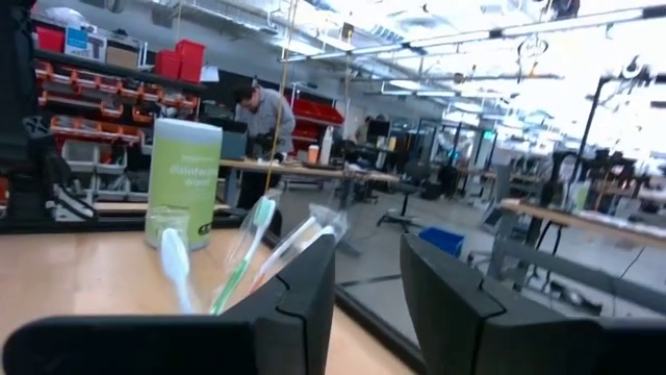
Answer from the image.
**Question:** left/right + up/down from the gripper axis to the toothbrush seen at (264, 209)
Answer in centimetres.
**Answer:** Left 8.0 cm / down 8.1 cm.

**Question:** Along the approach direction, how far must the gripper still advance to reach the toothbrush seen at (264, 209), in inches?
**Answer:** 8.3 in.

